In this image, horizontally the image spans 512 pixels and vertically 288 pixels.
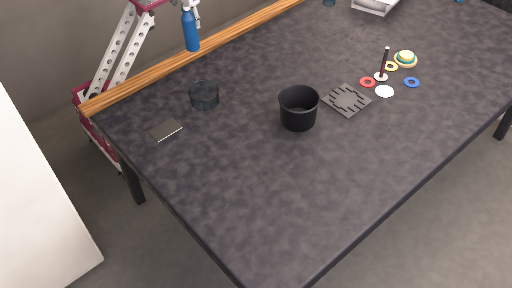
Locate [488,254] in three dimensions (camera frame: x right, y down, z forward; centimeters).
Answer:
(129.0, 61.3, 257.6)

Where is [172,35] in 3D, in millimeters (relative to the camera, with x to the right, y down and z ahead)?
(-676, -879, 3758)

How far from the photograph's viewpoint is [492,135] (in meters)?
3.14

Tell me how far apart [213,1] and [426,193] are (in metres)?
2.27

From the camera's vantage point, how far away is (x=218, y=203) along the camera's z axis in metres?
1.89

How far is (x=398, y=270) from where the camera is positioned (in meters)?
2.53

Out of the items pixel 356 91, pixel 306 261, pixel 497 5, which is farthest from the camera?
pixel 497 5

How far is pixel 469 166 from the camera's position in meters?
2.98

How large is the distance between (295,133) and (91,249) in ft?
4.16

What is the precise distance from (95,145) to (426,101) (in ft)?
7.07

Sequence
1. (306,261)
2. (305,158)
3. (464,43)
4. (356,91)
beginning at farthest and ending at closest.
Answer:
(464,43), (356,91), (305,158), (306,261)

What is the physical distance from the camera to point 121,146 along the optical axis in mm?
2108

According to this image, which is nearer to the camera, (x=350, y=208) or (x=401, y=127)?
(x=350, y=208)

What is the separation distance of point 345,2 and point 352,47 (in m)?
0.44

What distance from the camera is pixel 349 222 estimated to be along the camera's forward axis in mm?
1816

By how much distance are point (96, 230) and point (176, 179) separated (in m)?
1.04

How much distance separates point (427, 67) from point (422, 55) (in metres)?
0.10

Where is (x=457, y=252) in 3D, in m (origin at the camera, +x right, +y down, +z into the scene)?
(1.124, 0.605, 2.589)

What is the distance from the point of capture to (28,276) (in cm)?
226.4

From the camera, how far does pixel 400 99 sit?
2256 millimetres

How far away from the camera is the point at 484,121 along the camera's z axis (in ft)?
7.04

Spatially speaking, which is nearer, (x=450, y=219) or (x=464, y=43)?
(x=464, y=43)

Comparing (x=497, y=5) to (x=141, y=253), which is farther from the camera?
(x=497, y=5)
